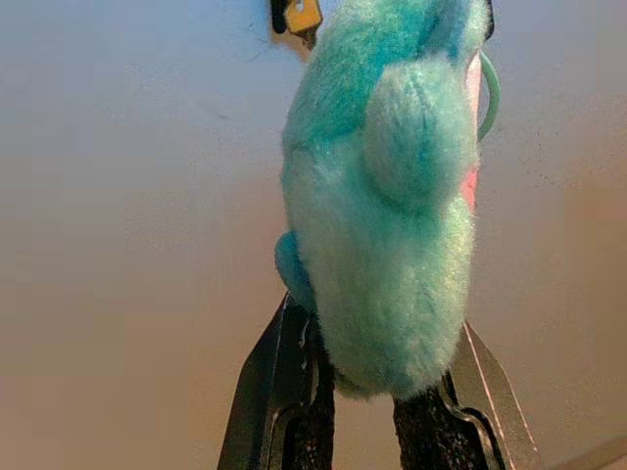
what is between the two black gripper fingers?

the lower end of a fuzzy teal plush toy is between the gripper fingers.

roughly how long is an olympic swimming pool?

about 50 metres

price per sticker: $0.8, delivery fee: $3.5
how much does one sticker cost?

one sticker costs $0.8.

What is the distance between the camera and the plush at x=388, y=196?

Roughly 59 mm.

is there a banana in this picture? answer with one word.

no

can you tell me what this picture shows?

a robot gripper is reaching toward a fuzzy teal stuffed toy above a plain greyish surface, with a small yellow and black object near the top.

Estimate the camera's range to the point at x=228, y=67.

Roughly 255 mm.

